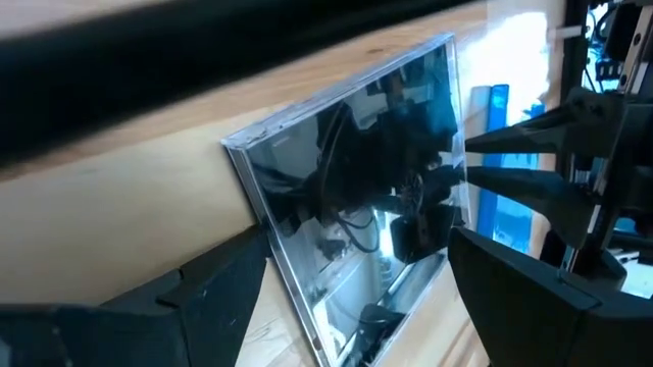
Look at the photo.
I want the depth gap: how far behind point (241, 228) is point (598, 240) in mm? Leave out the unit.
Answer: 91
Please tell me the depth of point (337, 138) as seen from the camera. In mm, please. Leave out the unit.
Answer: 119
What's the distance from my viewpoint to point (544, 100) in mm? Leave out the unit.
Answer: 357
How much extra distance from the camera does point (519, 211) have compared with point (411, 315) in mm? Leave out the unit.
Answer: 84
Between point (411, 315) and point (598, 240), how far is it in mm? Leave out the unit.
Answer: 115
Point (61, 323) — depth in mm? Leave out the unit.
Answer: 36
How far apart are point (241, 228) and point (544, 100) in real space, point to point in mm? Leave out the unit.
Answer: 384
